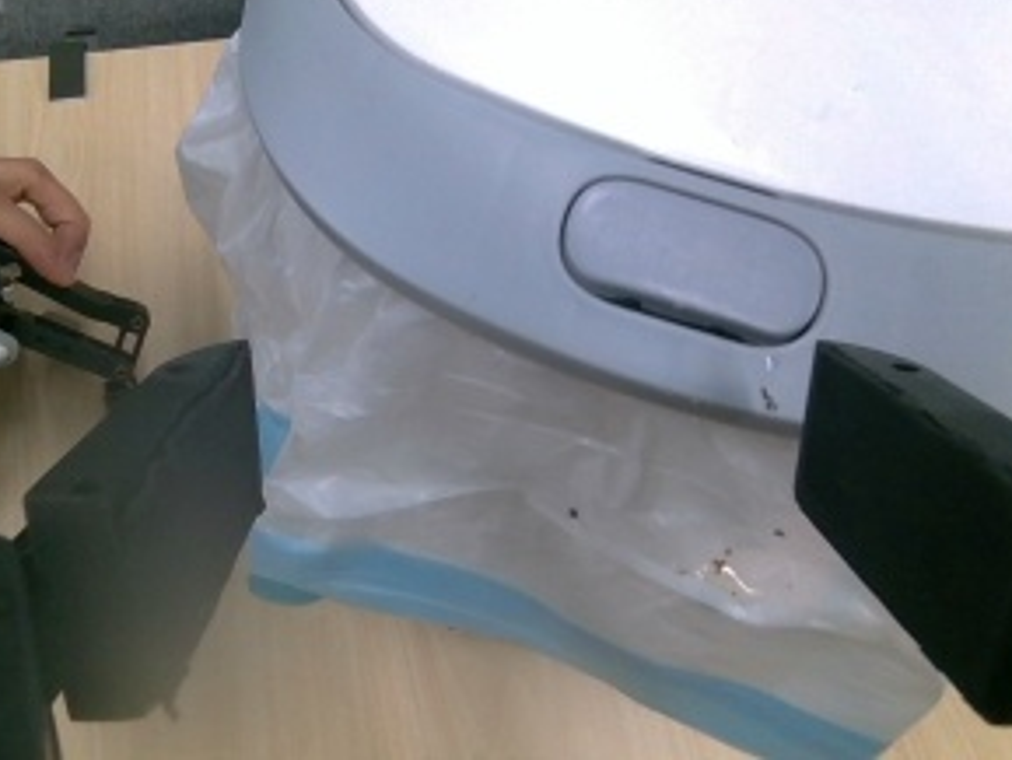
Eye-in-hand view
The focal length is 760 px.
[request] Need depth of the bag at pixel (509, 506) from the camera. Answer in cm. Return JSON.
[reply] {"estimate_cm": 15.4}
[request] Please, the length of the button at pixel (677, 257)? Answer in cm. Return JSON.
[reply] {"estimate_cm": 4.0}
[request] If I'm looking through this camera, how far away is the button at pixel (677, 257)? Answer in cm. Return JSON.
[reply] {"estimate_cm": 11.8}
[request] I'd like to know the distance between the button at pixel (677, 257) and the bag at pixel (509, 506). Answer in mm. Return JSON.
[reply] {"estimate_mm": 63}
